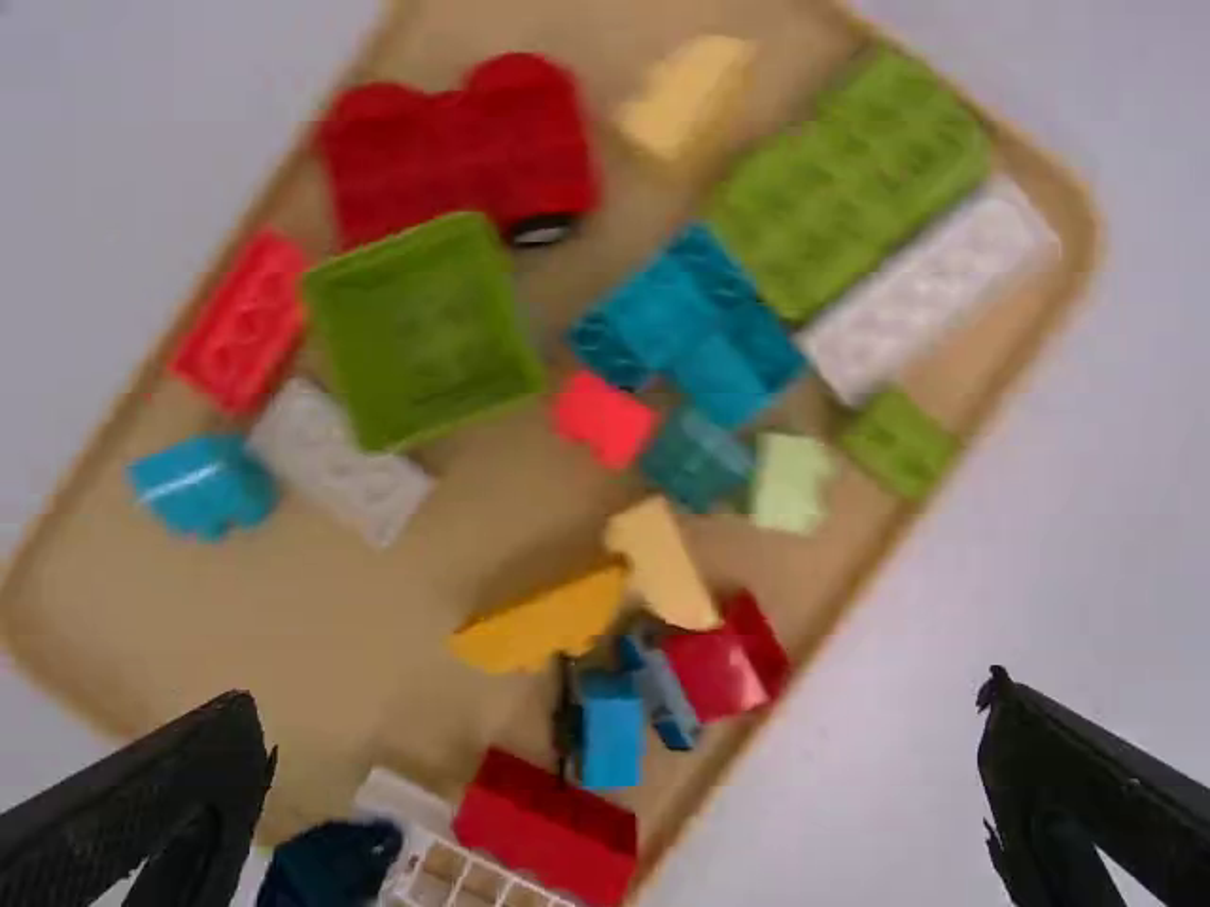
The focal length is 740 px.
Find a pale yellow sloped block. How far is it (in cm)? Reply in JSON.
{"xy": [660, 564], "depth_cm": 24.7}
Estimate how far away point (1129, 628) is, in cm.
27.9
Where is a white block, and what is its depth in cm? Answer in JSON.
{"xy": [931, 284], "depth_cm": 25.9}
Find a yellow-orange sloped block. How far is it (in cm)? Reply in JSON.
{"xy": [543, 622], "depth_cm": 24.9}
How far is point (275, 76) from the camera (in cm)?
28.0
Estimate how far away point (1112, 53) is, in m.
0.274
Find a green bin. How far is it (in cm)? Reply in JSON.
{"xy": [420, 331], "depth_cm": 24.2}
